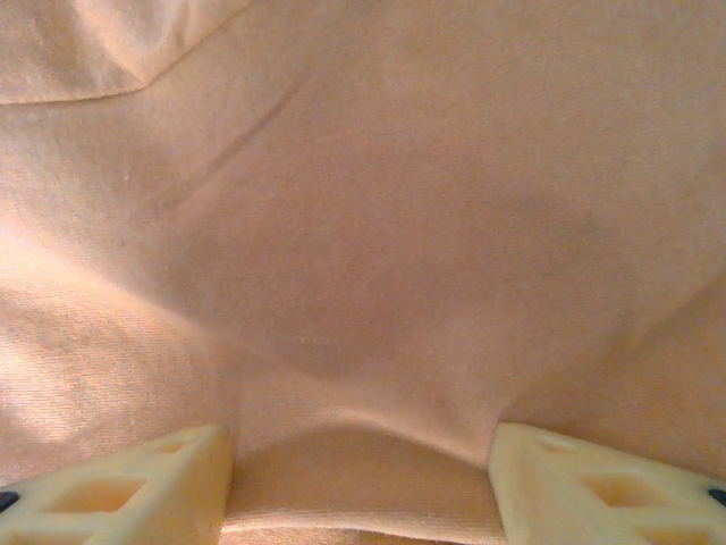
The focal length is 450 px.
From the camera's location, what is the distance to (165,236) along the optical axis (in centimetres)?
9.6

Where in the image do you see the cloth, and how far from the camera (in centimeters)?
(363, 228), 9.0 centimeters

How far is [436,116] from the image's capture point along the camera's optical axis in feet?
0.271

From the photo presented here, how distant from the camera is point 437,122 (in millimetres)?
83

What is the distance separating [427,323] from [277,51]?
6.1cm

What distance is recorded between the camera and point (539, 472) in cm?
7.0

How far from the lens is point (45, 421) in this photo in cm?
10.3

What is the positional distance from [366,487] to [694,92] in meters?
0.092

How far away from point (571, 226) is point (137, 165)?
0.089m

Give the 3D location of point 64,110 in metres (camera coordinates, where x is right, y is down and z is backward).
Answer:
(-0.065, -0.036, -0.096)

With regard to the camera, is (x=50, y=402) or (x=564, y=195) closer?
(x=564, y=195)

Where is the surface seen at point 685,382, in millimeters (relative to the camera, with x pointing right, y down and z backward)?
(60, 19, -82)

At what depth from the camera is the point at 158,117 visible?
94 mm

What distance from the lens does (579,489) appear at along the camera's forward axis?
63 millimetres

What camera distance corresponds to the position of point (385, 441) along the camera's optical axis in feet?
0.309

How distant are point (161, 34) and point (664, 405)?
0.123 metres

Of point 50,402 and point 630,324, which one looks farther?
point 50,402
